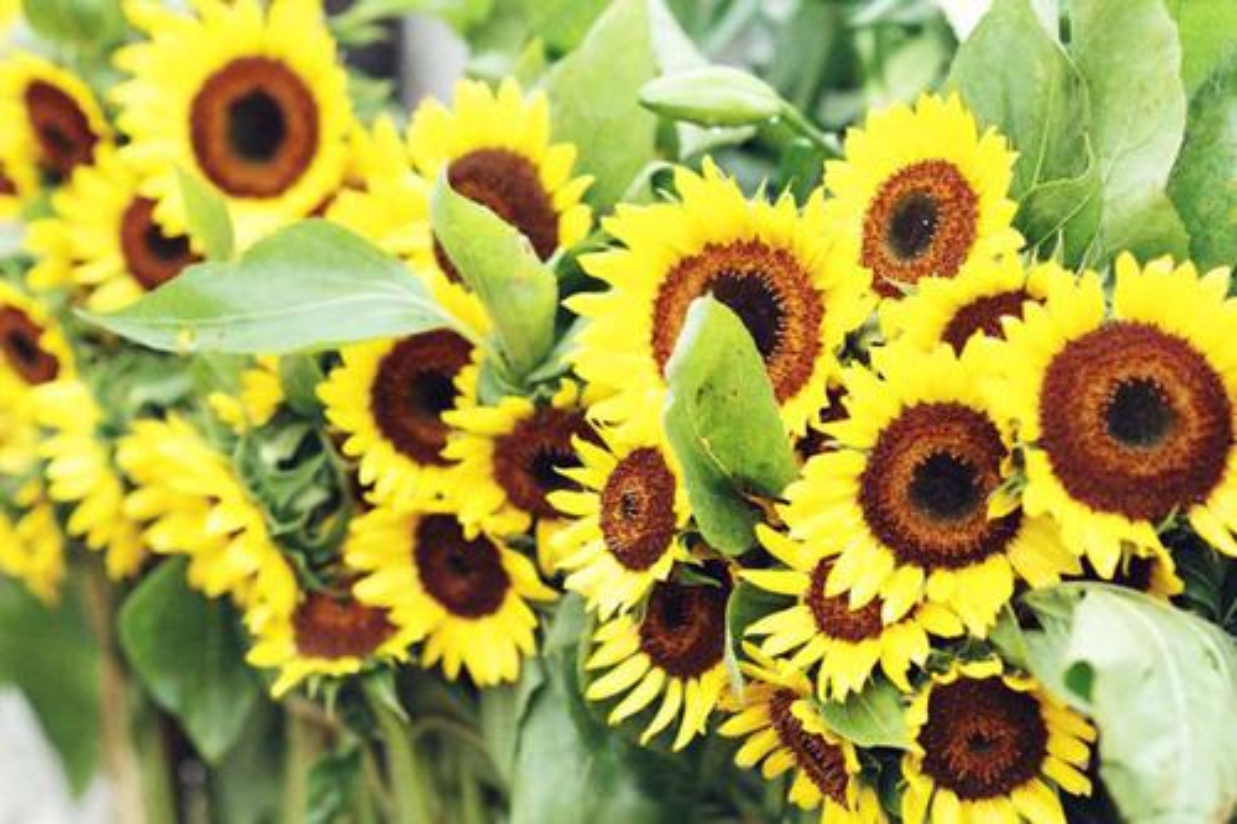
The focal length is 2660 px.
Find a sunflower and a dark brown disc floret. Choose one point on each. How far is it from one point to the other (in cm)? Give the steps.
Sunflower: at (736, 275), depth: about 98.4 cm
Dark brown disc floret: at (753, 303), depth: about 98.0 cm
Offset across the image: about 1.2 cm
Depth offset = 98.4 - 98.0 = 0.4 cm
Distance = sqrt(offset across the image^2 + depth offset^2) = sqrt(1.2^2 + 0.4^2) = 1.3 cm
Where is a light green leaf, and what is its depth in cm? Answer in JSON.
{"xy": [283, 300], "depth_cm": 107.3}
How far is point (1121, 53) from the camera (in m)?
0.984
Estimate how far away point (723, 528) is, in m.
0.964
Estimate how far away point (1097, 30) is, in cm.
99.1
